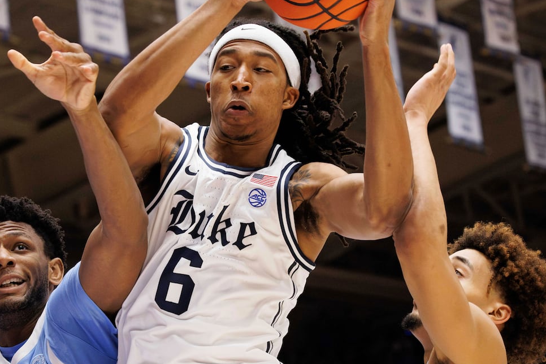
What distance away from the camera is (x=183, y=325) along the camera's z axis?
3.10 metres

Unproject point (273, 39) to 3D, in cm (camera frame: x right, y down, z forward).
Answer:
(0, -46, 347)

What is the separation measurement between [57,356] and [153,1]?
936 centimetres

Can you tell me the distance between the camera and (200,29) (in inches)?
126

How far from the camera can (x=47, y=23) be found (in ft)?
43.5

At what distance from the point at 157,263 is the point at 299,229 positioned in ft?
1.46

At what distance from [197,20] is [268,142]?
49 cm

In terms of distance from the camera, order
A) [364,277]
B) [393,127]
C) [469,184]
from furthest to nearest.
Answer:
[364,277], [469,184], [393,127]

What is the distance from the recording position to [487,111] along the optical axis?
56.4 feet

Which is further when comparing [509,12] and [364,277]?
[364,277]

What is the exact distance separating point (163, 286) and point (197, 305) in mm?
127

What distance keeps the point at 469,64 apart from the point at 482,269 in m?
8.92

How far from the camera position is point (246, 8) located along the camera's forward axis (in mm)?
12935

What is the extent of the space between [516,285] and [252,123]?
3.60 feet

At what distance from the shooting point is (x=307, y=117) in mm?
3634

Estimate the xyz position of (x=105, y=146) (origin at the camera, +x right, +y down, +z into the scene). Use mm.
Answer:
(-479, -101, 3082)

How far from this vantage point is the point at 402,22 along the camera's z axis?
10.4 m

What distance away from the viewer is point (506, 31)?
455 inches

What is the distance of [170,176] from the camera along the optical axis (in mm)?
3395

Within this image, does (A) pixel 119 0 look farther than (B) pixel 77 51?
Yes

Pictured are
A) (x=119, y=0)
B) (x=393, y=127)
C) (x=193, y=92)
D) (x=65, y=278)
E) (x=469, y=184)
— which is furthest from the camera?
(x=469, y=184)

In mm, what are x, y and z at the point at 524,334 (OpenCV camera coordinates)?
(867, 527, 3774)
